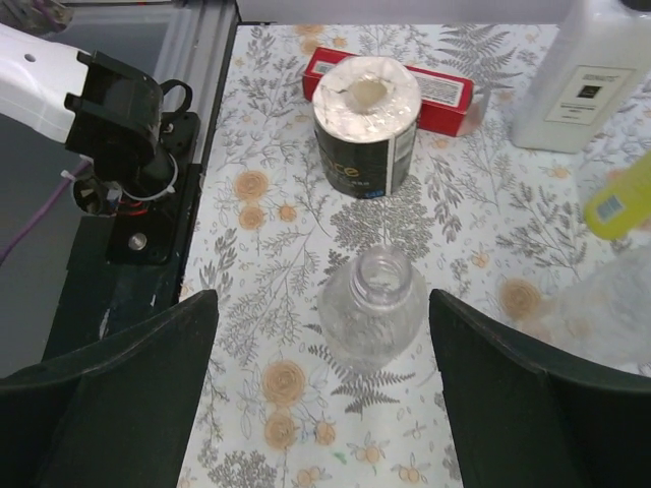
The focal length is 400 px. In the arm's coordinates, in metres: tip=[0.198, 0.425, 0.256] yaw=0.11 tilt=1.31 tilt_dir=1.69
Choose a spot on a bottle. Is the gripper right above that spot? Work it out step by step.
Bottle: at (597, 60)
Where the gripper would land: (338, 379)
Error right in the picture ≈ 0.222 m
Error up in the picture ≈ 0.236 m
Picture right, in the arm's axes = (cos(yaw), sin(yaw)) = (cos(0.11), sin(0.11)) = (0.994, 0.110)
Picture up, in the arm's axes = (-sin(yaw), cos(yaw)) = (-0.110, 0.994)
Move = error right · picture right + error up · picture up = 0.222 · (0.994, 0.110) + 0.236 · (-0.110, 0.994) = (0.195, 0.259) m
New position = tip + move = (0.198, 0.425) + (0.195, 0.259) = (0.393, 0.684) m
Distance to move = √(0.195² + 0.259²) = 0.324 m
Lined up (within 0.02 m)? 0.324 ≥ 0.02, so no
